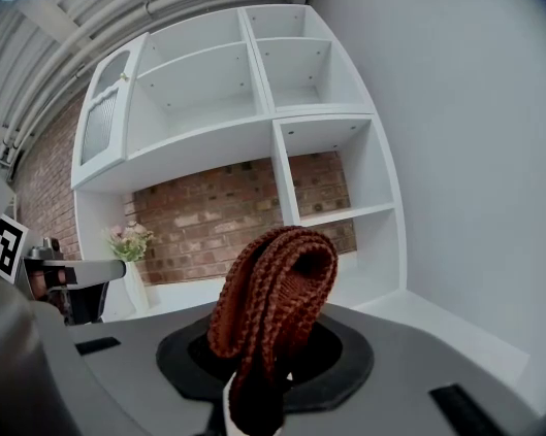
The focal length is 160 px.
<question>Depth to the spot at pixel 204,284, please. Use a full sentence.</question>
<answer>The estimated depth of the spot at pixel 204,284 from the camera is 56.0 centimeters.</answer>
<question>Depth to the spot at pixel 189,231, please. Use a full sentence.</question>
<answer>The estimated depth of the spot at pixel 189,231 from the camera is 63.3 centimeters.</answer>
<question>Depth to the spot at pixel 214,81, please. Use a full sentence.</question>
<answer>The estimated depth of the spot at pixel 214,81 from the camera is 46.2 centimeters.</answer>
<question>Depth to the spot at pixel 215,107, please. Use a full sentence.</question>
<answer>The estimated depth of the spot at pixel 215,107 from the camera is 55.7 centimeters.</answer>
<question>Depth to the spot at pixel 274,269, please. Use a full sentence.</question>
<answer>The estimated depth of the spot at pixel 274,269 from the camera is 6.1 centimeters.</answer>
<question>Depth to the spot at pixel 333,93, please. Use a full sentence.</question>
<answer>The estimated depth of the spot at pixel 333,93 from the camera is 46.9 centimeters.</answer>
